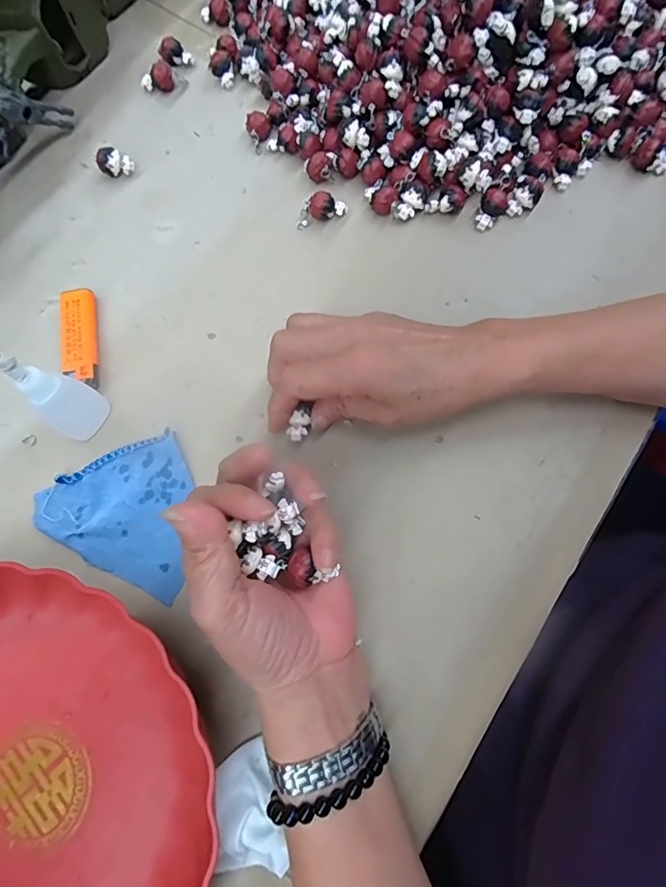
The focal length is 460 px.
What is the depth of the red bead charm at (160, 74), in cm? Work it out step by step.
Edge pixels: (152, 64), (180, 87)
True size ≈ 3.2 cm
Size in pixels = √((180 − 152)² + (87 − 64)²) = 36 px
Depth = focal length × true size ÷ size in pixels = 460 × 3.2 ÷ 36 = 40.9 cm
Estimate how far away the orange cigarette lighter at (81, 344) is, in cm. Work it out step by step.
Edge pixels: (78, 289), (80, 381)
True size ≈ 6.9 cm
Size in pixels = √((80 − 78)² + (381 − 289)²) = 92 px
Depth = focal length × true size ÷ size in pixels = 460 × 6.9 ÷ 92 = 34.5 cm
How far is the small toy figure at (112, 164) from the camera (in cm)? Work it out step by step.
Edge pixels: (96, 153), (133, 173)
True size ≈ 3.6 cm
Size in pixels = √((133 − 96)² + (173 − 153)²) = 42 px
Depth = focal length × true size ÷ size in pixels = 460 × 3.6 ÷ 42 = 39.4 cm
